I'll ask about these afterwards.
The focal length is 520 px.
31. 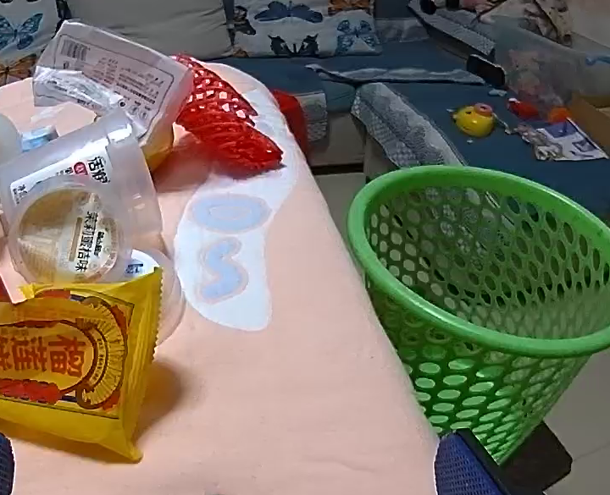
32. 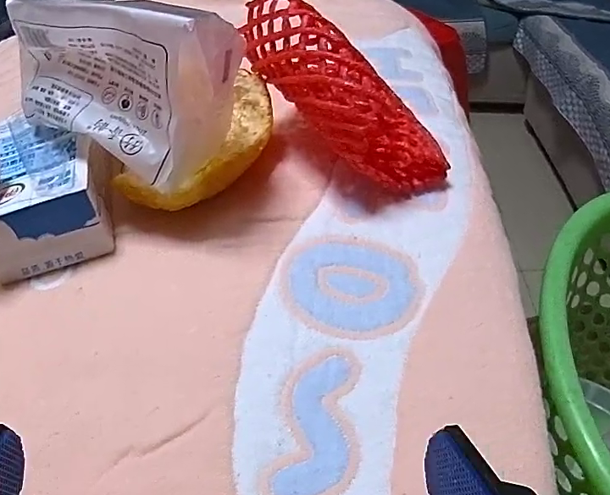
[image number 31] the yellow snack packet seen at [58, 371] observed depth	20.6 cm
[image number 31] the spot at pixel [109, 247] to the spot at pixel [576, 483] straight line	102.2 cm
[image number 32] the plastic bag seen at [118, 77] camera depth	20.6 cm
